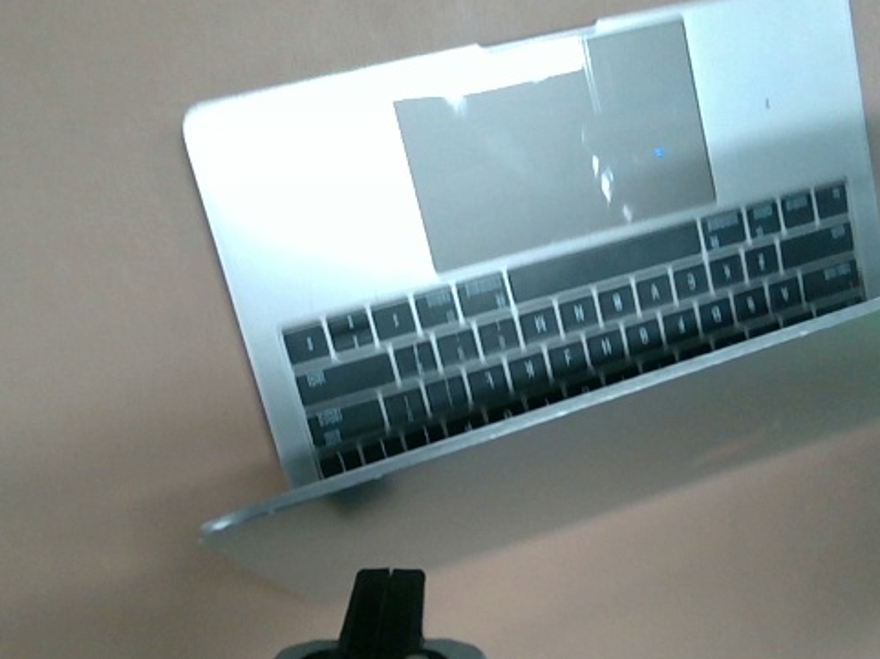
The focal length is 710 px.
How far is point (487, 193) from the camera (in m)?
0.304
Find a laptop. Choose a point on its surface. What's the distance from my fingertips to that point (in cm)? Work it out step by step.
Where the fingertips would meet: pixel (391, 611), depth ~ 16.4 cm
Laptop: pixel (480, 242), depth ~ 30.5 cm
Ahead = object depth - fingertip depth = 30.5 - 16.4 = 14.1 cm
Right of the fingertips ~ 2.9 cm
Down from the fingertips ~ -10.5 cm
Distance = sqrt(ahead**2 + right**2 + down**2) = sqrt(14.1**2 + 2.9**2 + (-10.5)**2) = 17.8 cm
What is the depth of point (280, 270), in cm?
29.1
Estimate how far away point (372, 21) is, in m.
0.291
